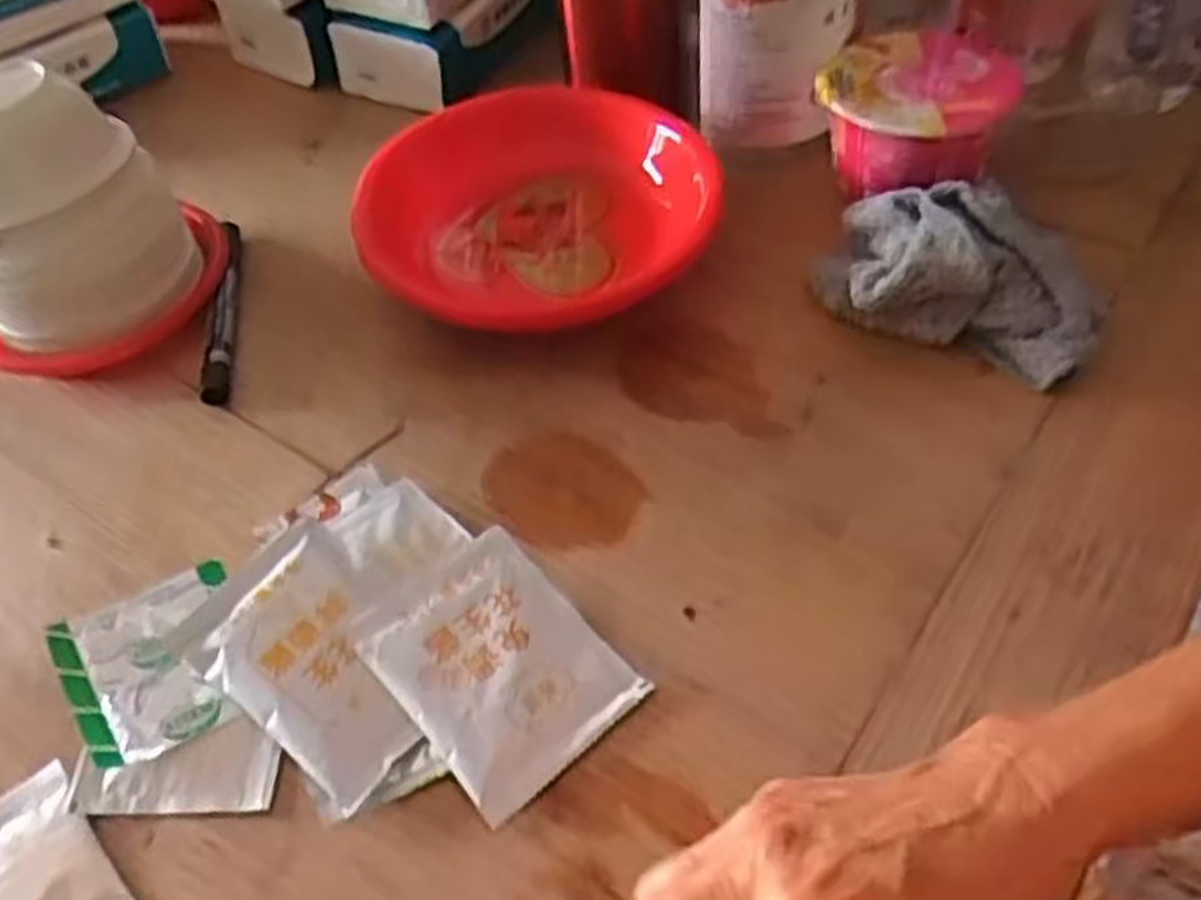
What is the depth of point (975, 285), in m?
0.501
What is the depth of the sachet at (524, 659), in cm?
41.9
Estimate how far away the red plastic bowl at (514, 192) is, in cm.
58.9
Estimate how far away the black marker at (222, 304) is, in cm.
58.1
